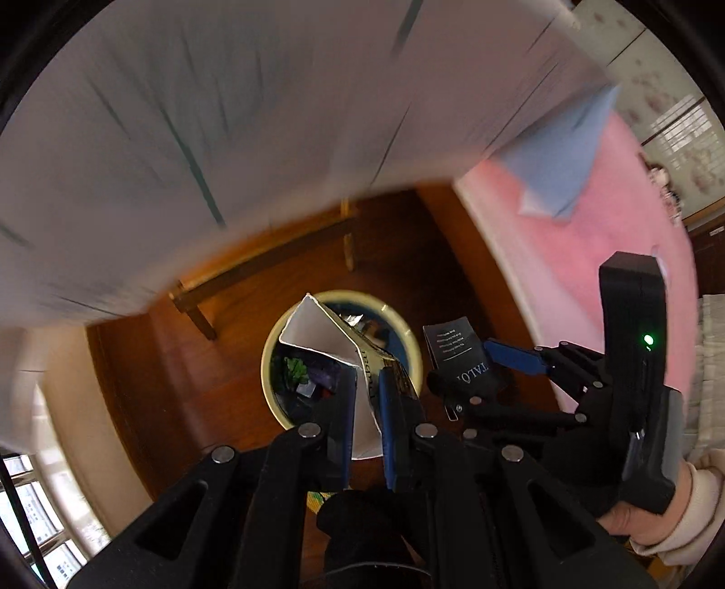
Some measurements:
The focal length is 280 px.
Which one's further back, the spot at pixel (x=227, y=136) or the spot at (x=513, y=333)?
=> The spot at (x=513, y=333)
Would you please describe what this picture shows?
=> A black gripper with blue-edged fingers holds a piece of white and dark packaging over a round bin on a brown wooden floor, with pale and pink fabric around it and a person's hand at the right.
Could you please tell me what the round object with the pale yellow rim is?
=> It is a round bin with some trash in it.
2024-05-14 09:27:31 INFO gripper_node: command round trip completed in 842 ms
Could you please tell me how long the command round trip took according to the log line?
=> The command round trip took 842 ms.
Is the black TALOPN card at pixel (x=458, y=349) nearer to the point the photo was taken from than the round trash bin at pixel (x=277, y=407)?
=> Yep
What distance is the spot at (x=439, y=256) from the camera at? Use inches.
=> Approximately 30.0 in
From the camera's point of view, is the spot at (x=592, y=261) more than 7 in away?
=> Yep
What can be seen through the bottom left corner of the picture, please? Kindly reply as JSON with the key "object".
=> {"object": "window"}
